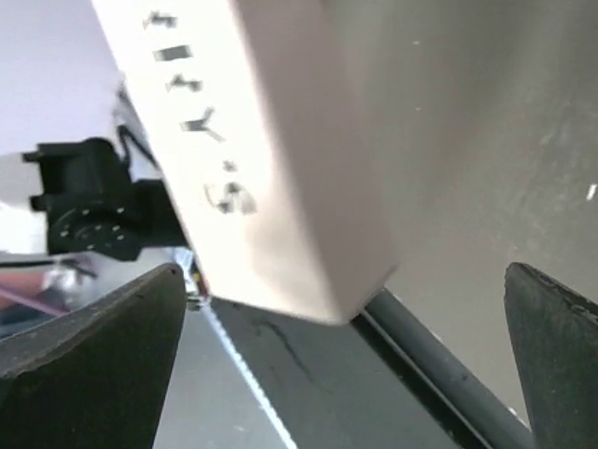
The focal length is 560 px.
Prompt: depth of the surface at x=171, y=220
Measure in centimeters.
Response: Maybe 49.7 cm.

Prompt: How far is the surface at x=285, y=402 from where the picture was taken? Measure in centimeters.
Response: 43.7 cm or so.

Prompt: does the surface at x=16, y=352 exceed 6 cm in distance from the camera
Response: yes

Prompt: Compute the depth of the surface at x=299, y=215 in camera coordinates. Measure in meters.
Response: The camera is 0.128 m from the surface at x=299, y=215.

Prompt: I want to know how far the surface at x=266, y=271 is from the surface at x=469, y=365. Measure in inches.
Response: It comes to 7.7 in.

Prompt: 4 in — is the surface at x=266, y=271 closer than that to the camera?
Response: no

